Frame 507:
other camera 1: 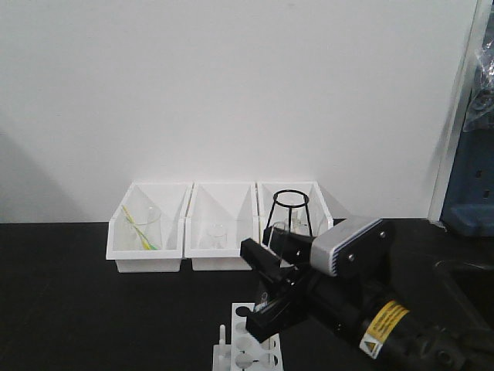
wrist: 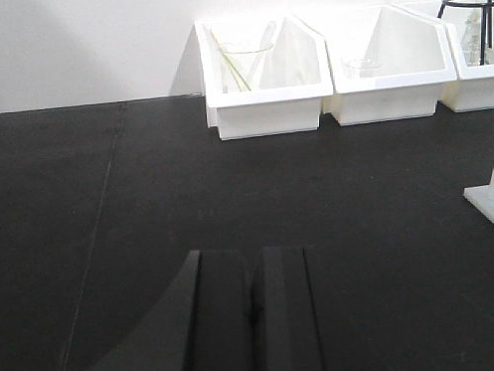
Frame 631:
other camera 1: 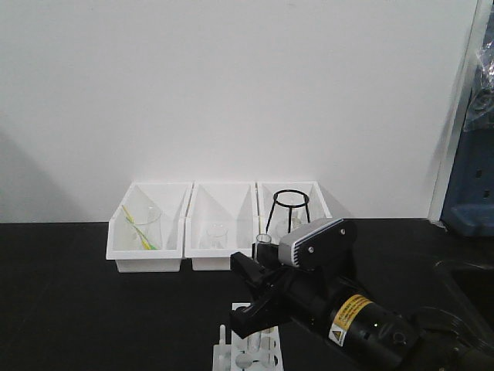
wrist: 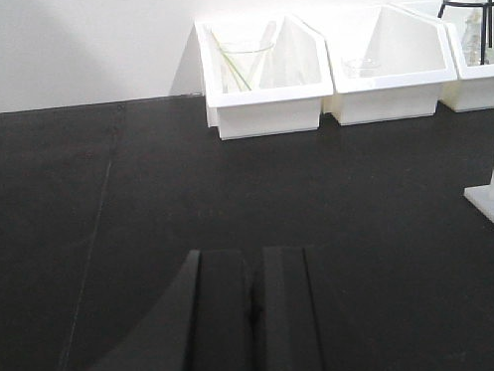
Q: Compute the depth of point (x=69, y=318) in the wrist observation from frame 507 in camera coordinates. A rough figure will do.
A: Its depth is about 37 cm.
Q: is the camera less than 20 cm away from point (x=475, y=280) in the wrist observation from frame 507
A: No
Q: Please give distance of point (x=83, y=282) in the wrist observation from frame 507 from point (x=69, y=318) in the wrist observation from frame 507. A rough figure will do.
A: Roughly 4 cm in a straight line.
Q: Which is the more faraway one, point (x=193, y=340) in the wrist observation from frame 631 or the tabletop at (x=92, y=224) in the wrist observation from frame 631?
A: The tabletop at (x=92, y=224) in the wrist observation from frame 631 lies farther out.
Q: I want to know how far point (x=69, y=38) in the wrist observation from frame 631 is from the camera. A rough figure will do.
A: About 75 cm from the camera.
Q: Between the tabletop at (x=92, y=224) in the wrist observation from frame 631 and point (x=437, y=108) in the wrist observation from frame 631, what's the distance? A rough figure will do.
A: Estimated: 48 cm.
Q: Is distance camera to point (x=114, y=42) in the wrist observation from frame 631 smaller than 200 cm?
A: Yes
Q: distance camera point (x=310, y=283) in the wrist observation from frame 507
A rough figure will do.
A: 10 cm from the camera.
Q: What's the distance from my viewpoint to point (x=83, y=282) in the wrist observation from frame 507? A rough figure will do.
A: I'd estimate 40 cm.
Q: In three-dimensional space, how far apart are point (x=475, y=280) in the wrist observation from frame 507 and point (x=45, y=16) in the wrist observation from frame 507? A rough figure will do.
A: About 67 cm.
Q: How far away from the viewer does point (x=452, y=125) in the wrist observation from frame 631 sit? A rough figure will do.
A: I'd say 63 cm.
